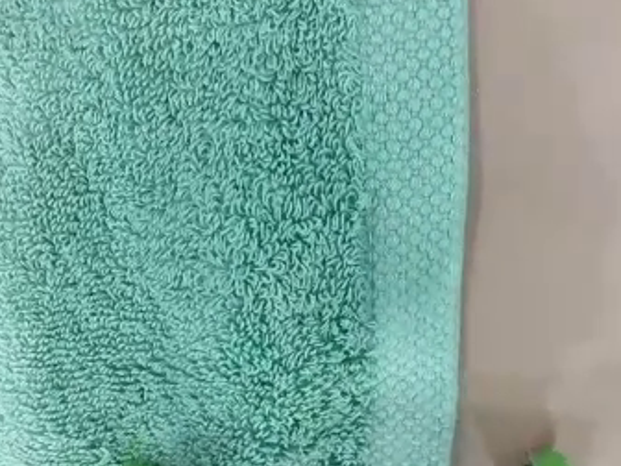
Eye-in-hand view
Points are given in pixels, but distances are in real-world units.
The segment joining the spot at pixel (145, 100) and the spot at pixel (570, 137) has a length of 3.1 inches.
In camera coordinates, the spot at pixel (407, 306) has a depth of 5.1 inches.
The real-world distance between the spot at pixel (161, 220) and the spot at pixel (392, 291) is approximately 1.8 inches.
The spot at pixel (145, 100) is at a depth of 4.7 inches.
The camera sees the spot at pixel (355, 115) at a depth of 4.6 inches.
The camera is separated from the spot at pixel (570, 137) by 4.6 inches.
